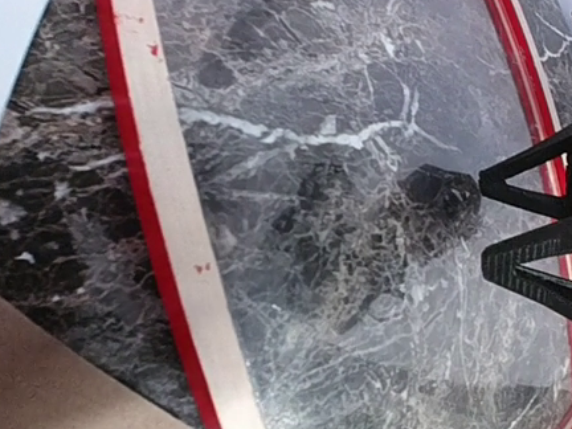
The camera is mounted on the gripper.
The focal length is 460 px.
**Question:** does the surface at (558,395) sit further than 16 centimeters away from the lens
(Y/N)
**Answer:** Y

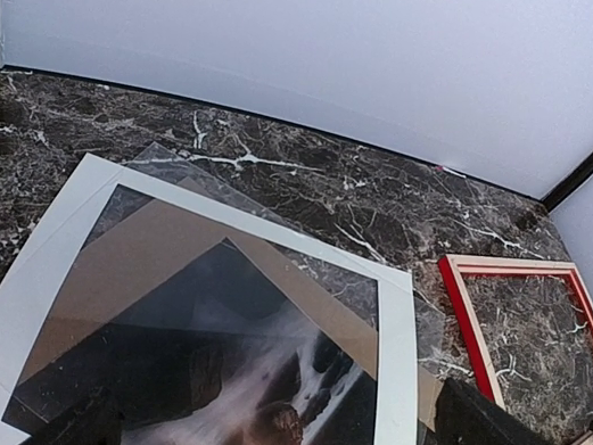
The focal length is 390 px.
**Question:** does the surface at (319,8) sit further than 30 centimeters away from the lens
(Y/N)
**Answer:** Y

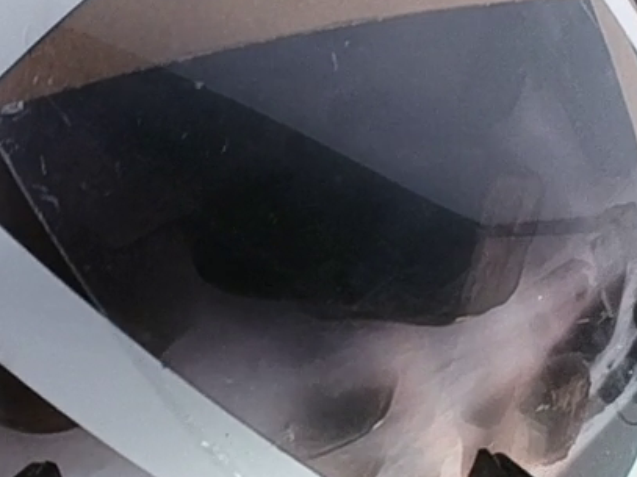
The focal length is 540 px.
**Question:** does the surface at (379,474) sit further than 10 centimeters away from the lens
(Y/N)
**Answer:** Y

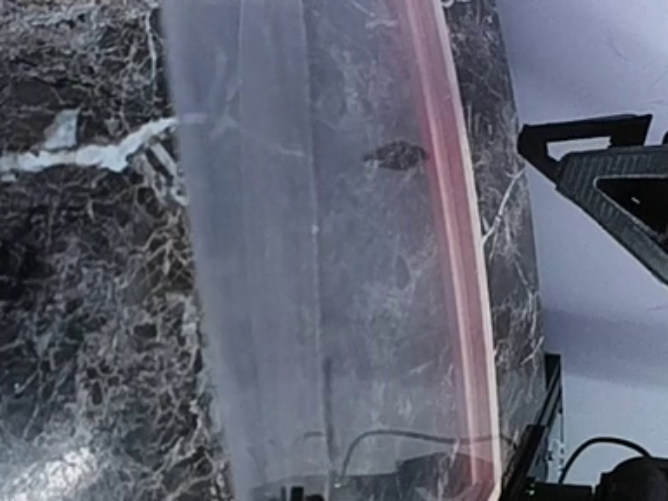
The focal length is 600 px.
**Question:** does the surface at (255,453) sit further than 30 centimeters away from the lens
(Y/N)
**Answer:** N

